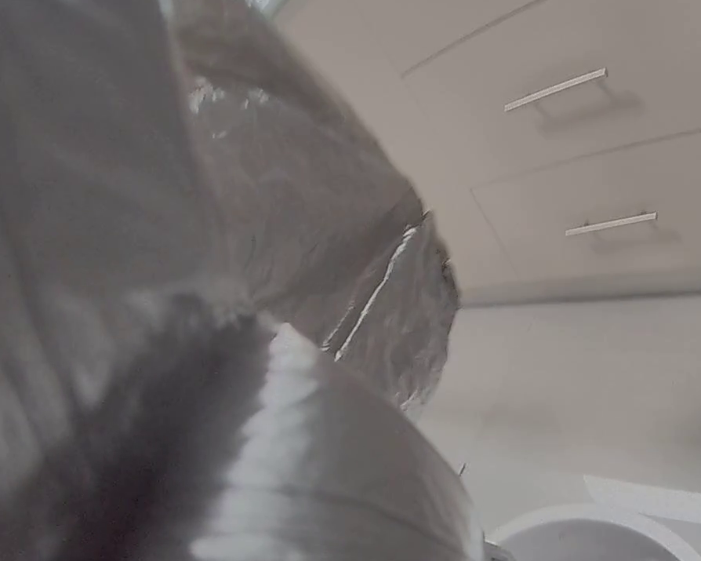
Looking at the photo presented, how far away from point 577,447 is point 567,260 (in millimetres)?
329

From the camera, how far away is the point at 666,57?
35.3 centimetres

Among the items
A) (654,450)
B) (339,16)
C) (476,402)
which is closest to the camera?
(654,450)

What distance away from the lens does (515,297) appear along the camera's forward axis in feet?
2.91

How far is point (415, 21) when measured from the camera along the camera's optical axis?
0.54 meters

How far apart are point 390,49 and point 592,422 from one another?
663mm

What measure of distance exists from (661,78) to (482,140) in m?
0.28

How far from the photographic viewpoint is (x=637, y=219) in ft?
1.61

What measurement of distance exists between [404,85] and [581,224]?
0.36m

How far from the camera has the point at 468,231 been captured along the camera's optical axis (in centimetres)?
75.8

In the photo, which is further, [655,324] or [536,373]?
[536,373]

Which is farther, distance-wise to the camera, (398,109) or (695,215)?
(398,109)

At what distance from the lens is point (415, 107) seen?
2.107 ft

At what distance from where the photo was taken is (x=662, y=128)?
40.8 cm

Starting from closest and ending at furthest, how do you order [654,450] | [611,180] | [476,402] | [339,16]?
[654,450]
[611,180]
[339,16]
[476,402]

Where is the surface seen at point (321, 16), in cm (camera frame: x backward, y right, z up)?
(-62.7, -6.5, 43.0)

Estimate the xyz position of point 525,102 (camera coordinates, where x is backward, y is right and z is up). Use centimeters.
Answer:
(-50.6, 22.8, 25.2)

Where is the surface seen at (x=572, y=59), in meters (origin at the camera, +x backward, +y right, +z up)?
(-0.434, 0.261, 0.291)

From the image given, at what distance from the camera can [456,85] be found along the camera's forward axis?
56.9 centimetres

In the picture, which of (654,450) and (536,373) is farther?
(536,373)

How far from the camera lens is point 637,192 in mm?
485

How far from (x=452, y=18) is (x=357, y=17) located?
162 millimetres

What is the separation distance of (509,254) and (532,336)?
0.19 m
